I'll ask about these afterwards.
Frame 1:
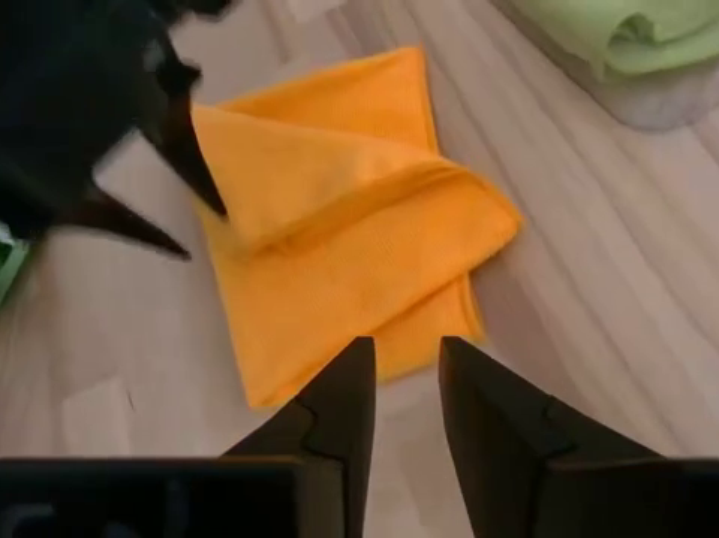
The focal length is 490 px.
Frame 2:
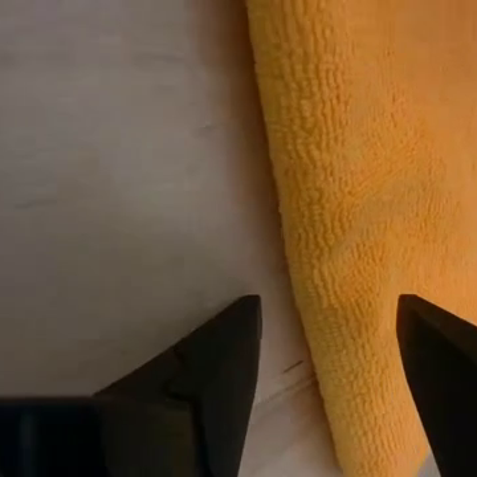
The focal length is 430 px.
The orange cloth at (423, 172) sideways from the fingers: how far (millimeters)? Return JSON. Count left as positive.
{"left_mm": -33}

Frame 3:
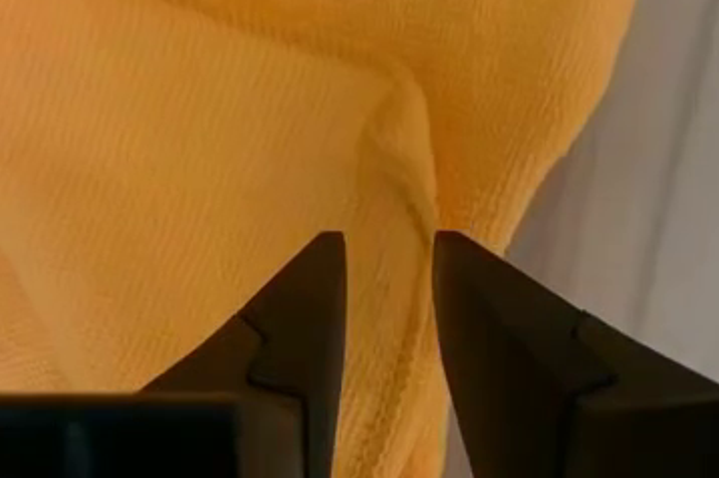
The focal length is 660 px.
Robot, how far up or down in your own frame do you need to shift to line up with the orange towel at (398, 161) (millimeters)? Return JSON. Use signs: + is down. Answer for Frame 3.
{"down_mm": -5}

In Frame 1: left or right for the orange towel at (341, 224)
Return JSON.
{"estimate": "left"}

